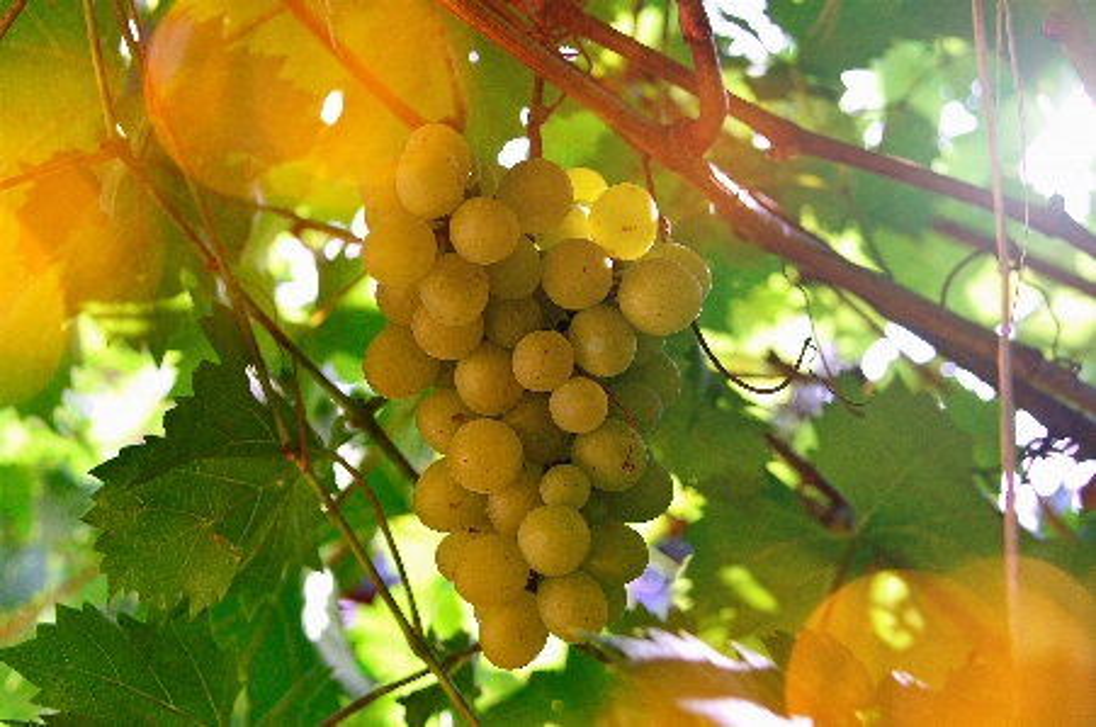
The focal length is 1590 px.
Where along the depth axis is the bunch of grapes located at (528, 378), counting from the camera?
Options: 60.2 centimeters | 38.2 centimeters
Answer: 38.2 centimeters
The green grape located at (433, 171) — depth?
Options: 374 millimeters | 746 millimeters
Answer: 374 millimeters
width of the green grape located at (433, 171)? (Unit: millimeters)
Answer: 17 millimeters.
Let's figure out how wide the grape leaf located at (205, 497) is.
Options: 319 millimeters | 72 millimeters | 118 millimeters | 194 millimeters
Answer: 72 millimeters
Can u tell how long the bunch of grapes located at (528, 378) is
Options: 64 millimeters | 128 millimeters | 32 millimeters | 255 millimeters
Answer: 128 millimeters
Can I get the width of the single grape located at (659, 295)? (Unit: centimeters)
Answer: 2.0 centimeters.
